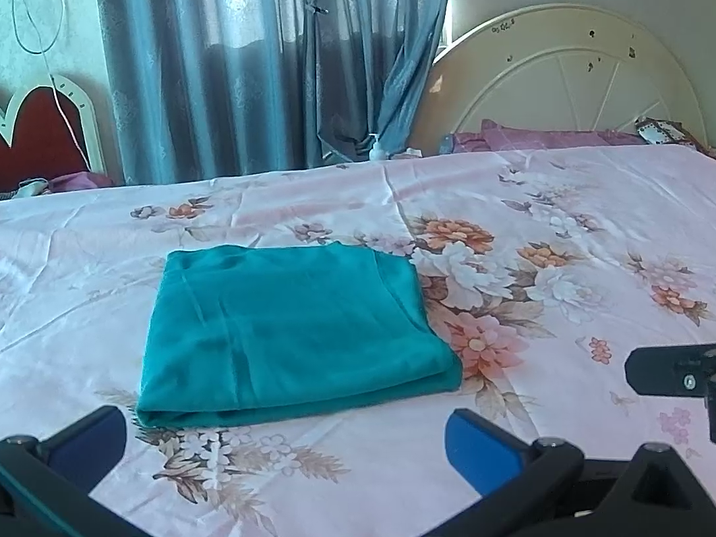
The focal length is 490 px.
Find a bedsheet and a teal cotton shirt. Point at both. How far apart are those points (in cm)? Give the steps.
Bedsheet: pixel (5, 319), depth ≈ 50.0 cm
Teal cotton shirt: pixel (254, 337), depth ≈ 39.9 cm
Offset in the image plane ≈ 30.0 cm
Depth offset = 50.0 - 39.9 = 10.1 cm
Straight-line distance = √(offset in the image plane² + depth offset²) = √(30.0² + 10.1²) = 31.7 cm
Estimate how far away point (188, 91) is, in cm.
167.6
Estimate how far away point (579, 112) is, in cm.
178.5
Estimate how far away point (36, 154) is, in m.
1.720
